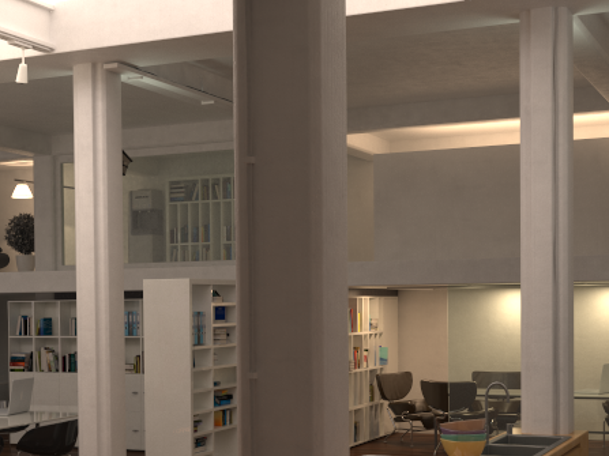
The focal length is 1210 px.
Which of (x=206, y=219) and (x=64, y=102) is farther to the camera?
(x=206, y=219)

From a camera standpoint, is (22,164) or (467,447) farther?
(22,164)

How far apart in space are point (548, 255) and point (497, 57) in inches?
184

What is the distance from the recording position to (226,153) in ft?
64.5

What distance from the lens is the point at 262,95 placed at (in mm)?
5384

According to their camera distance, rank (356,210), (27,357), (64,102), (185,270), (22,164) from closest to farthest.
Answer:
(64,102) → (185,270) → (27,357) → (356,210) → (22,164)

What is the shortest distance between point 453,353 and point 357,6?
24.6 feet

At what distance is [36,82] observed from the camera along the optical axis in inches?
621

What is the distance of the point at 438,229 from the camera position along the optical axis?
61.5ft

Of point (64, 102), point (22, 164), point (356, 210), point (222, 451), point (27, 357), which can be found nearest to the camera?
point (222, 451)

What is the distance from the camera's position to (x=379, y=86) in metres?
16.9

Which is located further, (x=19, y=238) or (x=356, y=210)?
(x=356, y=210)

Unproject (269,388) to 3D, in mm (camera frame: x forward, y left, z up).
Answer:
(5299, 154, -706)

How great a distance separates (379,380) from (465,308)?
3466mm

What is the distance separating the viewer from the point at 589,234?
1796cm

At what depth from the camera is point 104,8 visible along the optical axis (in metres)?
12.2

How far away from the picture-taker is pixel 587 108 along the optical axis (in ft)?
57.5

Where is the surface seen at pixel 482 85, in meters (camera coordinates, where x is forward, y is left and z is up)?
(17.09, -2.39, 1.92)

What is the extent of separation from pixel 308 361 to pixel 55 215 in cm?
1602

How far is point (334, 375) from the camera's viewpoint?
17.7 ft

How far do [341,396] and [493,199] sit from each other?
43.7ft

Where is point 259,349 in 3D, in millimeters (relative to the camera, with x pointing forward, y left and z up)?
(5325, 197, -534)

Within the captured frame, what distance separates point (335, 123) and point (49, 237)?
621 inches
